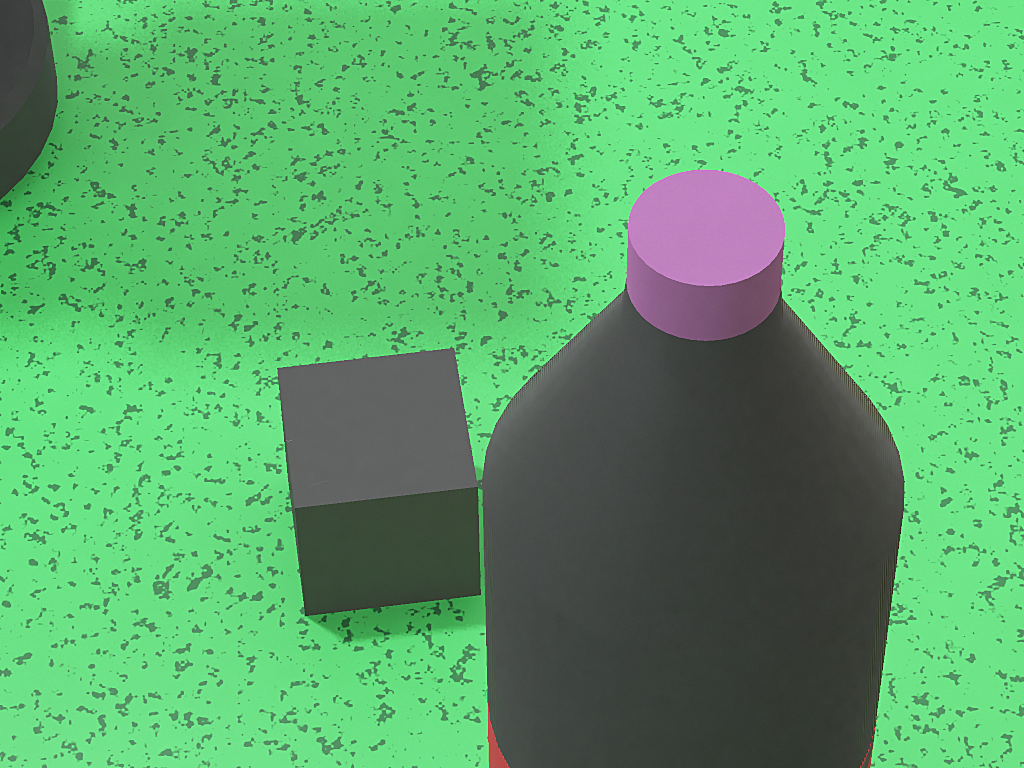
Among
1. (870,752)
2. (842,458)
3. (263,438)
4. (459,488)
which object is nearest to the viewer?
(842,458)

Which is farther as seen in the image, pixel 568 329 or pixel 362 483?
pixel 568 329

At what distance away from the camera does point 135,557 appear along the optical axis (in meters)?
0.98

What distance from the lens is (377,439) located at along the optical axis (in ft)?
3.11

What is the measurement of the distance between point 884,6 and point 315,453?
0.966 feet

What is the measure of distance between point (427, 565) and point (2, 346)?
0.17m

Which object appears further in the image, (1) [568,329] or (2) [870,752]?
(1) [568,329]

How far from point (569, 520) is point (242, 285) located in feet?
1.28

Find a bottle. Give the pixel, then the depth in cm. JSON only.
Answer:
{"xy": [690, 518], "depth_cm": 66.7}

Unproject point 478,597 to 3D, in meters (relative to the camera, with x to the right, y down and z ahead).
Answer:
(-0.010, 0.061, 0.975)

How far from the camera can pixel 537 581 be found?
68.7 cm

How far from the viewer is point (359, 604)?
97.0cm

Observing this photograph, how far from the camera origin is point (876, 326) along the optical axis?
1039 mm

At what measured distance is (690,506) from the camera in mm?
666

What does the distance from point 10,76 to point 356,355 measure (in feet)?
0.47

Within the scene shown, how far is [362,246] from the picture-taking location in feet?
3.48

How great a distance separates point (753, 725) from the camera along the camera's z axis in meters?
0.70

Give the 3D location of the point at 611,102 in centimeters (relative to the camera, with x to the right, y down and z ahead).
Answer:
(3.2, -9.1, 110.1)
